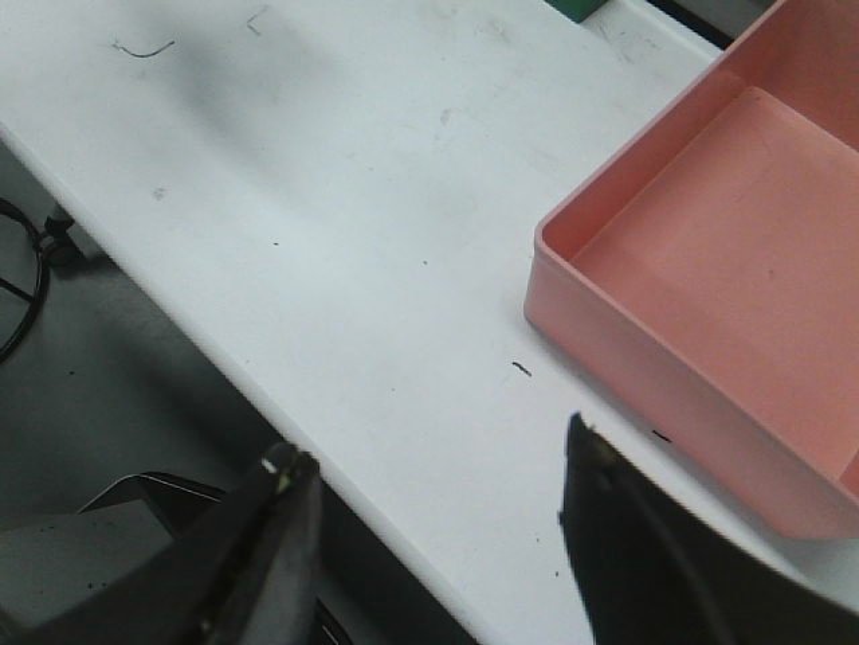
Question: My fingers vs the pink bin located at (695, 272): how far apart, left to right, in centimetres? Positive means left.
Answer: -18.7

Question: What's the z-distance of the pink bin from the camera, in centimetres?
Answer: 47.2

